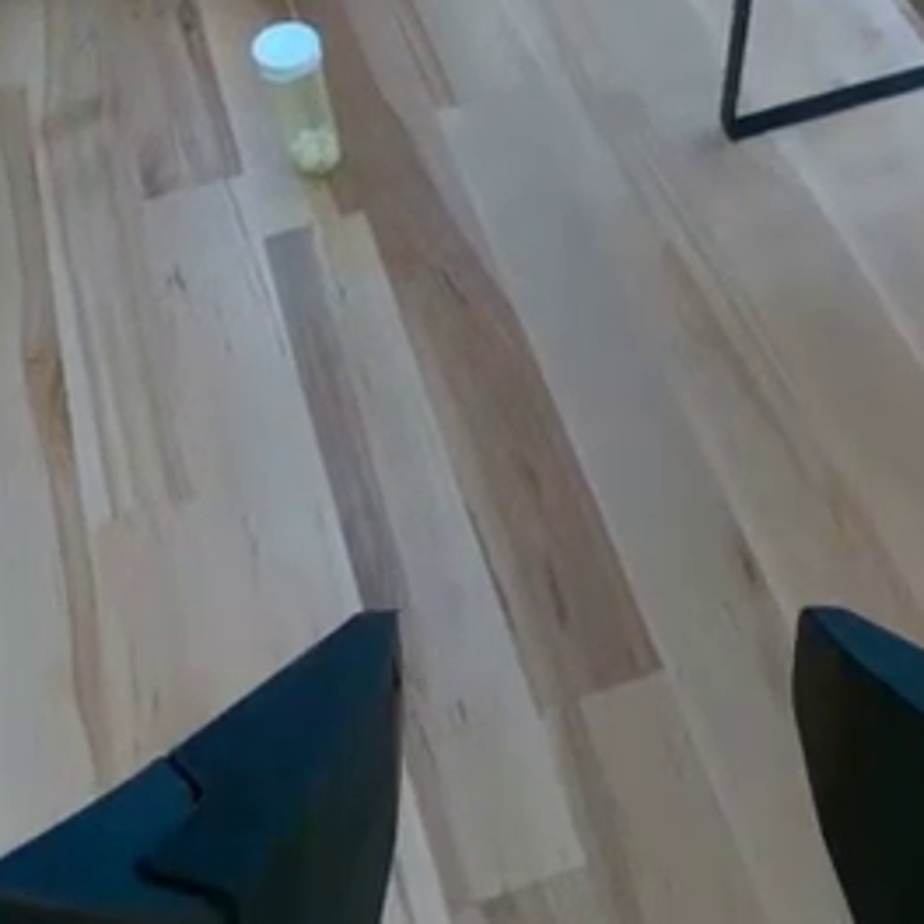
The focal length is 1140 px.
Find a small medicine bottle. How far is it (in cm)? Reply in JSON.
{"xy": [288, 43], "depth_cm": 44.5}
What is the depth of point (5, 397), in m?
0.435
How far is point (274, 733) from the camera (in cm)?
7.8
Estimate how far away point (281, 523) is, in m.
0.400
